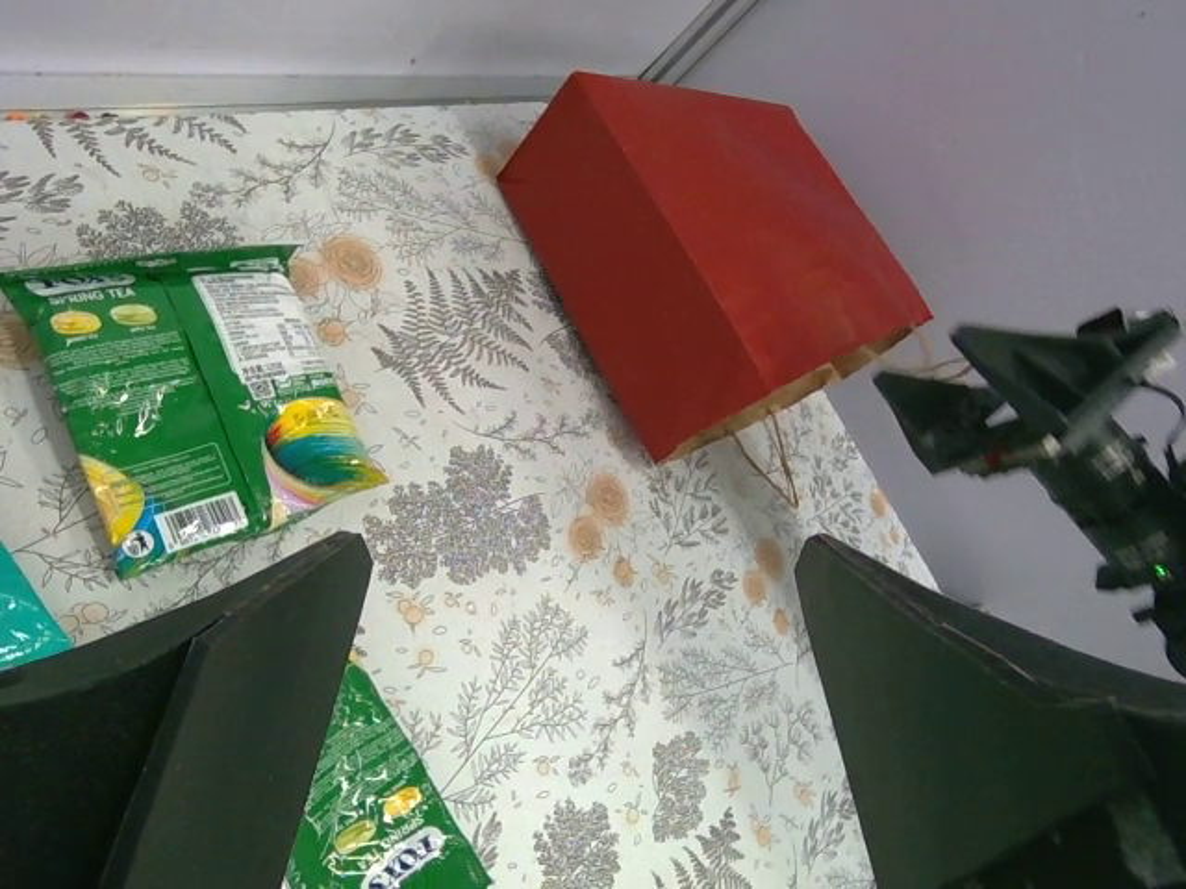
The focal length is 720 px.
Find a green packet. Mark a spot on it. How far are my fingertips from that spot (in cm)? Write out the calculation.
Where the fingertips would meet: pixel (579, 544), depth ~ 14.9 cm
Green packet: pixel (212, 426), depth ~ 34.4 cm
Forward = object depth - fingertip depth = 34.4 - 14.9 = 19.5 cm
Right of the fingertips ~ -18.2 cm
Down from the fingertips ~ -3.2 cm
Total distance = sqrt(forward**2 + right**2 + down**2) = sqrt(19.5**2 + (-18.2)**2 + (-3.2)**2) = 26.9 cm
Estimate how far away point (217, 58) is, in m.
0.450
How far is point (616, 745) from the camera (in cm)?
45.6
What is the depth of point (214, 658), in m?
0.090
